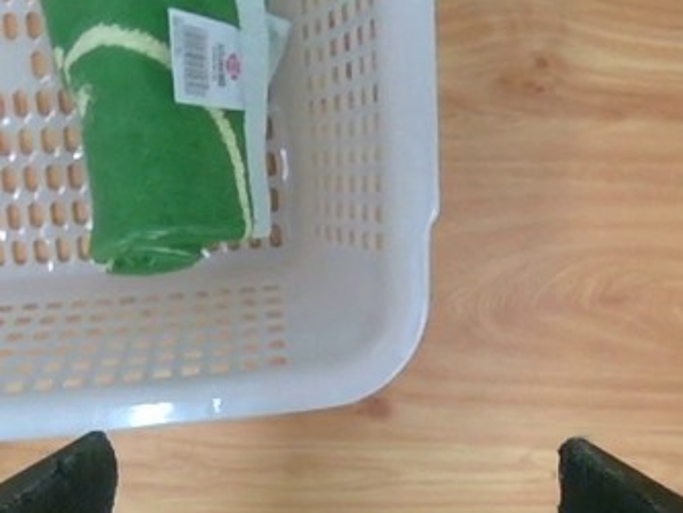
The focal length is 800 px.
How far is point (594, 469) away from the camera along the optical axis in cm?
12.5

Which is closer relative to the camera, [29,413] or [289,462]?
[29,413]

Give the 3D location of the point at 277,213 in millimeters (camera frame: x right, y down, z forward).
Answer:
(-29, -19, 366)

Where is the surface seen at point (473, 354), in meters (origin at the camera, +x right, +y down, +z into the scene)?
(0.064, 0.048, 0.386)

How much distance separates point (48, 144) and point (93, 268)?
0.058m

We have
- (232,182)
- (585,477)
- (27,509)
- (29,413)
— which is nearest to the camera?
(27,509)

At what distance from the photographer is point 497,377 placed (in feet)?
1.275

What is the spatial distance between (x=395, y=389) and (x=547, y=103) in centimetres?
15.1

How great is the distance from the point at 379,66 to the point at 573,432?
0.221 m

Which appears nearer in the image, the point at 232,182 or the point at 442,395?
the point at 232,182

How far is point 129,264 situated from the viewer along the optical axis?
12.44 inches

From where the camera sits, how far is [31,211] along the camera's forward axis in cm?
36.0

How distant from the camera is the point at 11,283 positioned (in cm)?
35.7

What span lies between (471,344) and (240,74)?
168 mm

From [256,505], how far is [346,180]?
0.173 meters

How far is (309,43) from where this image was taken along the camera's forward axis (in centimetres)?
34.1

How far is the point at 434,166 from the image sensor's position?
0.885 ft

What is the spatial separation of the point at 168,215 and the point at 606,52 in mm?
221

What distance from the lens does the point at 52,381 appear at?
282 millimetres

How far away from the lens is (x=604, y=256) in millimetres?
387

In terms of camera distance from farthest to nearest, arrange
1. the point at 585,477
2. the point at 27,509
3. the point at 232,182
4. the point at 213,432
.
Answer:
the point at 213,432, the point at 232,182, the point at 585,477, the point at 27,509

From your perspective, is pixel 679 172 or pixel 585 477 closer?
pixel 585 477

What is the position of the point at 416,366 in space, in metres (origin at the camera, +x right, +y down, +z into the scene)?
(0.036, 0.054, 0.384)
